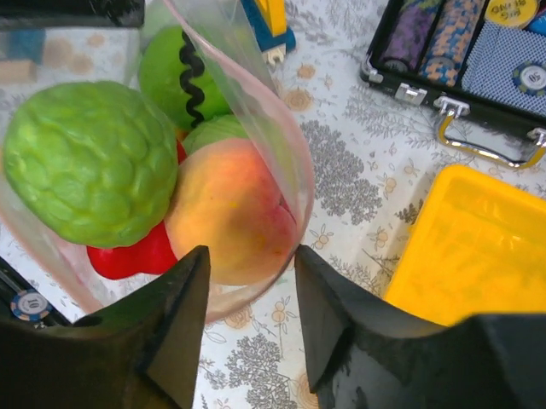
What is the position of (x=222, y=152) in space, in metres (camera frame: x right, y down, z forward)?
(-0.024, -0.025, 0.175)

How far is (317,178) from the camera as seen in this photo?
40.8 centimetres

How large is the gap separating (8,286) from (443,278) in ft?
1.52

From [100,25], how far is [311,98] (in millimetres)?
322

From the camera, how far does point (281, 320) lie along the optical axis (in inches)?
14.59

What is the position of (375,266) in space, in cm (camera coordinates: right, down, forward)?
(10.5, 6.3, 38.2)

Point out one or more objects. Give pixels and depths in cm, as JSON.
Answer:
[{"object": "loose chip", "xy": [30, 303], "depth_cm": 38.2}, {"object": "orange-pink peach", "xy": [229, 212], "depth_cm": 16.7}, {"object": "bumpy green fruit", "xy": [90, 162], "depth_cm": 13.5}]

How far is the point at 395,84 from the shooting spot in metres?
0.40

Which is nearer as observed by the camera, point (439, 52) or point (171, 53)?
point (171, 53)

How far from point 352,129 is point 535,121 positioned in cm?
17.6

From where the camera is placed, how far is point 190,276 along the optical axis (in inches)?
4.21

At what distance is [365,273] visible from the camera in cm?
38.0

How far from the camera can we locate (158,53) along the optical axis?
9.99 inches

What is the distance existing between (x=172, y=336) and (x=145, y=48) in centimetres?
23.8

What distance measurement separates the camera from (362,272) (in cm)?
38.1

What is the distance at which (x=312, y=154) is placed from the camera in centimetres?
41.5

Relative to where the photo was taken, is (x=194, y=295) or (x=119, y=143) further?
(x=119, y=143)

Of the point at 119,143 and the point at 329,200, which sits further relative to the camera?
the point at 329,200
